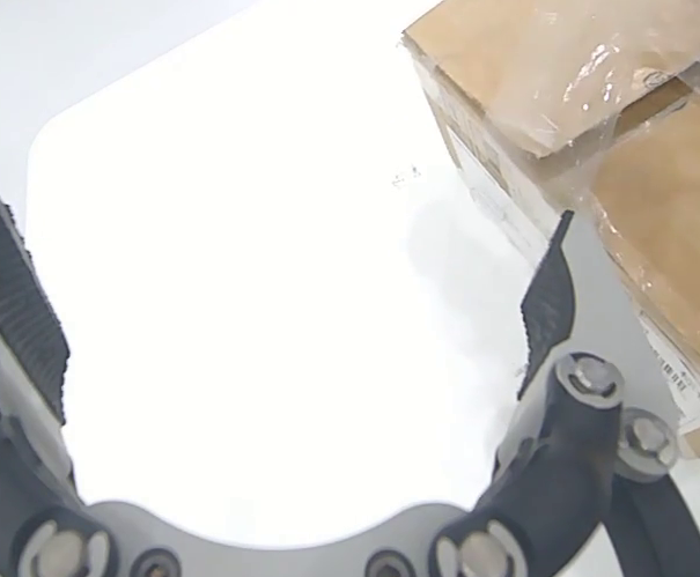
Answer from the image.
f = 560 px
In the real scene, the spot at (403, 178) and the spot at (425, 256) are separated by 6.8 cm, point to point.
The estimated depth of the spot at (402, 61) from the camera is 47.4 cm.
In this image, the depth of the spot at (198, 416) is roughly 44.3 cm.
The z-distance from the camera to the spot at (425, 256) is 42.2 cm.
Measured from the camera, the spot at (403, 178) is 44.4 cm away.
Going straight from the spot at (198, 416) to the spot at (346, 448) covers 12.2 cm.
